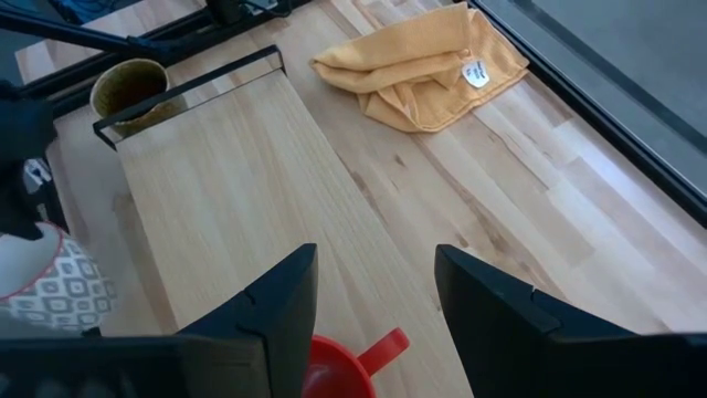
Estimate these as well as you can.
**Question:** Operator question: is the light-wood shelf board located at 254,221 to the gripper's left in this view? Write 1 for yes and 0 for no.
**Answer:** 1

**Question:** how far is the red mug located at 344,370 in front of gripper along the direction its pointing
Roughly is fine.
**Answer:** 3 in ahead.

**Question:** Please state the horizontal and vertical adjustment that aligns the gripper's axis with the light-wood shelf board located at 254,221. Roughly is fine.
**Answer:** You'd move 4 in left and 3 in down.

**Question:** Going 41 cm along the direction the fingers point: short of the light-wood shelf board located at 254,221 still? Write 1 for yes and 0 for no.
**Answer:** 0

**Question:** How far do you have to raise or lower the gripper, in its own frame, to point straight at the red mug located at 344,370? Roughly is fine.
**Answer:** It's 5 in down in the gripper's frame.

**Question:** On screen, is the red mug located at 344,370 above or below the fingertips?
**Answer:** The red mug located at 344,370 appears below the fingertips in the photo.

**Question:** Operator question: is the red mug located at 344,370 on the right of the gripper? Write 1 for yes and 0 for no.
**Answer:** 0

